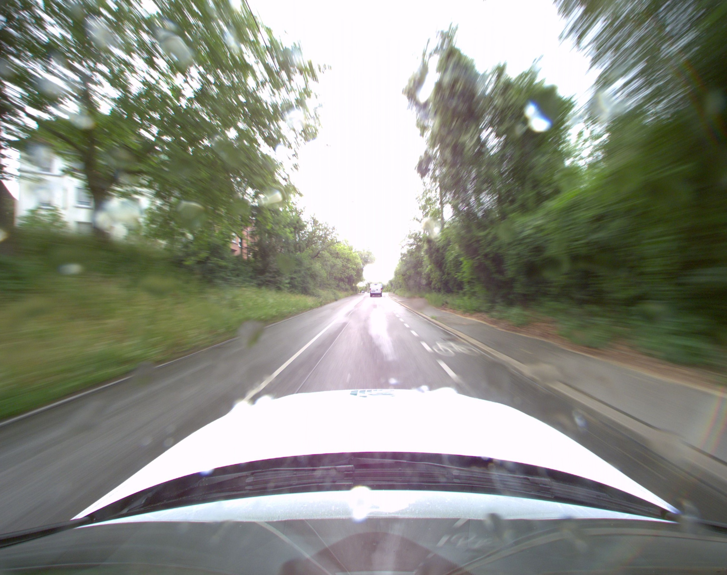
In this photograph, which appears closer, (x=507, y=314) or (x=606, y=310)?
(x=606, y=310)

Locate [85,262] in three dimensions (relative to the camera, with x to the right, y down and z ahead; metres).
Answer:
(-9.98, -0.83, 9.61)

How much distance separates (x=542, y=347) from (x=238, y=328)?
407 inches

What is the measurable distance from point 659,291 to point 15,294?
532 inches

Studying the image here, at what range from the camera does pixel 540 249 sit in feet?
27.0

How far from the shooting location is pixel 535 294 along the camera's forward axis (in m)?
9.43

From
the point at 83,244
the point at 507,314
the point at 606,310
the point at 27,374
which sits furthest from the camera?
the point at 83,244

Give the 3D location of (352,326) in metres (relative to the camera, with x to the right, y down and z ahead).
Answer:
(-0.61, 1.56, 10.74)

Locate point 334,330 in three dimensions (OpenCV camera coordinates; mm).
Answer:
(-1225, 1583, 9855)

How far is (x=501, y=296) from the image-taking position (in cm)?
1105

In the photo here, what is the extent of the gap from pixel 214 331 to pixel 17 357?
491 centimetres

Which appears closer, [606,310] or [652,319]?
[652,319]

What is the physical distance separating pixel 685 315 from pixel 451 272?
42.2 feet

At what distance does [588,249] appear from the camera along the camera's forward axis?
6.37 meters

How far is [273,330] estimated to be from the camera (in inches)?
456

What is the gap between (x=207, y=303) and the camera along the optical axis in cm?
1073

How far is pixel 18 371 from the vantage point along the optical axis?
4303 mm

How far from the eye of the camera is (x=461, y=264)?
13.2 metres

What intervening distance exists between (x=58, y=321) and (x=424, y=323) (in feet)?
34.1

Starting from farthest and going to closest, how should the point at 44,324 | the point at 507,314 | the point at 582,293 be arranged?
the point at 507,314 → the point at 582,293 → the point at 44,324

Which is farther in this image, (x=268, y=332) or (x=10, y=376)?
(x=268, y=332)

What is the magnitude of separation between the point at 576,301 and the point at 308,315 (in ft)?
45.4

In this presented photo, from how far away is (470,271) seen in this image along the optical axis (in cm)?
1249
